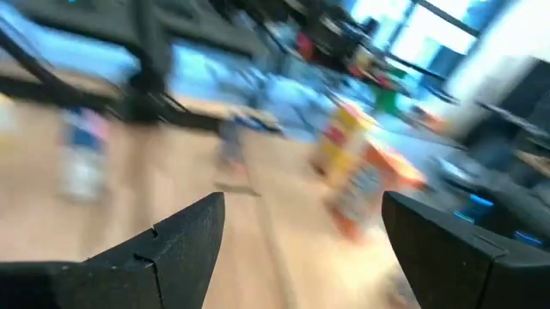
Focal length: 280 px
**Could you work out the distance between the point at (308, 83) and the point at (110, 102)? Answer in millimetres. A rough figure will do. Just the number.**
3405

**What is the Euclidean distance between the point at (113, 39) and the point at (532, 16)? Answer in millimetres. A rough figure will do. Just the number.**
4694

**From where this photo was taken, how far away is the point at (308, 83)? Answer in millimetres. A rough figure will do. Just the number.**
3842

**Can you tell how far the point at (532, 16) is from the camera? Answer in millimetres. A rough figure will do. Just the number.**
3449

